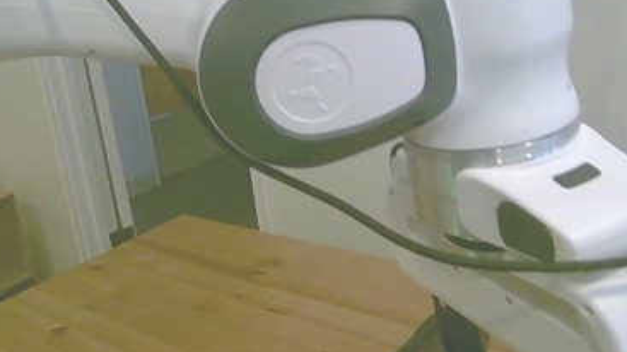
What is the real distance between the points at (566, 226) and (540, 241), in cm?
1.3
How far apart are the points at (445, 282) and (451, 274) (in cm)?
1.3
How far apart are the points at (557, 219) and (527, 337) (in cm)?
9.0
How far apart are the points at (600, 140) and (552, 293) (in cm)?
7.5
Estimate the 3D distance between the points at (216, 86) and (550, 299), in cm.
18.4
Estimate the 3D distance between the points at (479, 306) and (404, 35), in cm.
17.8
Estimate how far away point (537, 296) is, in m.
0.32
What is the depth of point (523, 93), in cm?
29.5
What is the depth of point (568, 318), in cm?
30.6
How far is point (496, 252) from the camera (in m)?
0.33
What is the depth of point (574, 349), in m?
0.30
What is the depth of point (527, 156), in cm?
30.0
